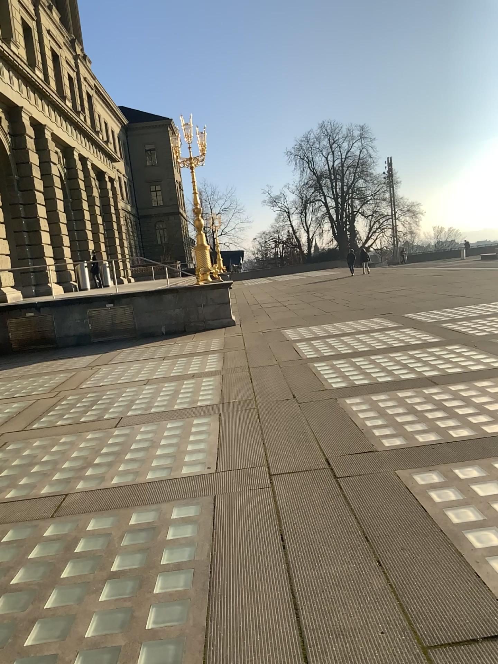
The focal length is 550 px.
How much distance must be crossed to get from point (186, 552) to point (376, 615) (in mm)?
1126

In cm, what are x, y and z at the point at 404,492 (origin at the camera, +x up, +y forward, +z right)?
(-103, 339, 96)

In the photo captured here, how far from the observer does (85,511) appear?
143 inches

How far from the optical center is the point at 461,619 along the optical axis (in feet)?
7.23

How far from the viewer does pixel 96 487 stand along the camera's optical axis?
158 inches

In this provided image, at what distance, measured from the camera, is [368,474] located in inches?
147

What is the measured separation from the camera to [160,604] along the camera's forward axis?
8.48ft

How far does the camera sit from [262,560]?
2.83m

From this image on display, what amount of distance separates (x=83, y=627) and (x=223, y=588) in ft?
2.13

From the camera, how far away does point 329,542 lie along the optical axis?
294 cm

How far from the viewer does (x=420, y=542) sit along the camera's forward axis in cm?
281

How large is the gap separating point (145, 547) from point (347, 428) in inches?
85.5

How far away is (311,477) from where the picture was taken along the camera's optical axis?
12.5 ft

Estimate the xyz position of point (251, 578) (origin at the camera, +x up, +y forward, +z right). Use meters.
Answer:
(-1.23, 2.68, 0.02)

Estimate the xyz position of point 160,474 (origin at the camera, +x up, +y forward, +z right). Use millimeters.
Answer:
(-1142, 4199, -663)
